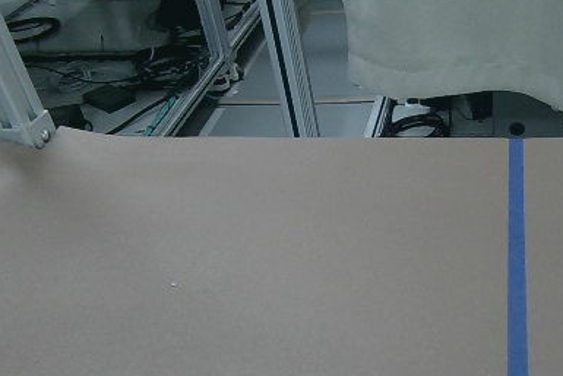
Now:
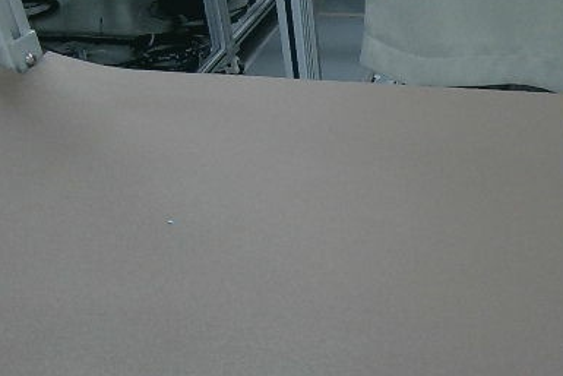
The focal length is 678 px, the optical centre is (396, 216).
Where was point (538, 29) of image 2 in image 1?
[511, 39]
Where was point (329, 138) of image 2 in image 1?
[303, 194]
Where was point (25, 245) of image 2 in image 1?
[57, 311]
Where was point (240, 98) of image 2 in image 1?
[227, 159]
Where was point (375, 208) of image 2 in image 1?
[340, 260]
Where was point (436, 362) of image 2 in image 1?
out of view
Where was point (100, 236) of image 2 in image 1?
[116, 299]
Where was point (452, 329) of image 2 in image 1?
[398, 366]
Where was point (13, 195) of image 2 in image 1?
[43, 266]
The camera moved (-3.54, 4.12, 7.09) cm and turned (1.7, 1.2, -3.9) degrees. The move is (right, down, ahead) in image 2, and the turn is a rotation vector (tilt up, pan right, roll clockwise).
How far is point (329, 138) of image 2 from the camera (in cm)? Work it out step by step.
In image 1: (303, 194)
Lens distortion: small
Without the rotation = (303, 194) rotated by (-1.7, -1.2, 3.9) degrees = (290, 207)
Parallax in y = 207 − 138 = 69 px
Pixels from centre = 207 − 216 = -9 px
Depth = (focal length × move down − pixels from centre × move ahead) ÷ parallax = (678 × 4.12 − (-9) × 7.09) ÷ 69 = (2793.36 − (-63.81)) ÷ 69 = 2857.17 ÷ 69 = 41.4 cm
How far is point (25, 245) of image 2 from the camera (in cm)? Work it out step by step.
In image 1: (57, 311)
Lens distortion: small
Without the rotation = (57, 311) rotated by (-1.7, -1.2, 3.9) degrees = (31, 309)
Parallax in y = 309 − 245 = 64 px
Pixels from centre = 309 − 216 = 93 px
Depth = (focal length × move down − pixels from centre × move ahead) ÷ parallax = (678 × 4.12 − 93 × 7.09) ÷ 64 = (2793.36 − 659.37) ÷ 64 = 2133.99 ÷ 64 = 33.3 cm
